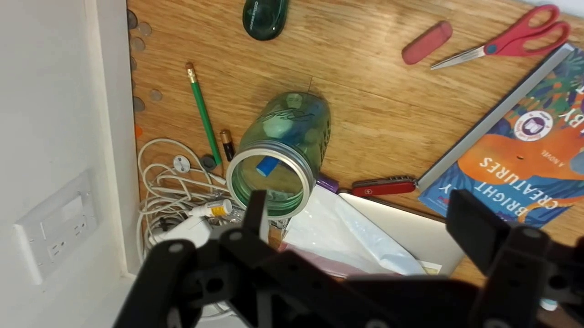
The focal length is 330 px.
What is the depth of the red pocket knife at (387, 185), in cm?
45.8
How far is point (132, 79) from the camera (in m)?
0.496
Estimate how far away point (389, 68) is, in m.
0.409
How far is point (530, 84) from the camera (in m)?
0.367
